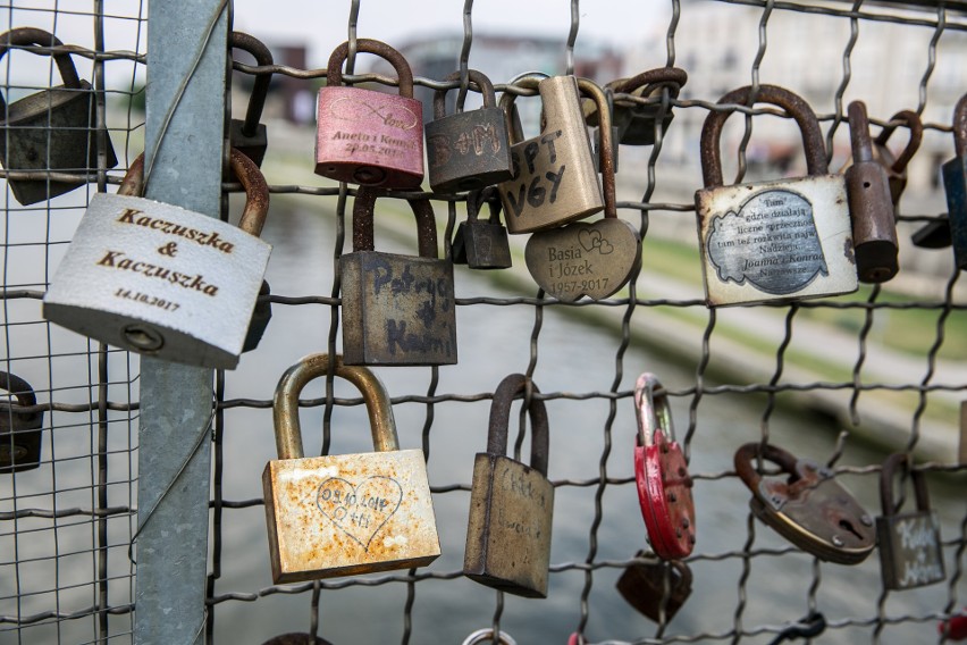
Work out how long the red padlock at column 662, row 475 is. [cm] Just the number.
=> 7.3
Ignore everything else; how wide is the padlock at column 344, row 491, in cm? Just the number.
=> 5.8
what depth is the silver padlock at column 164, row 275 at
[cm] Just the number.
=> 40.7
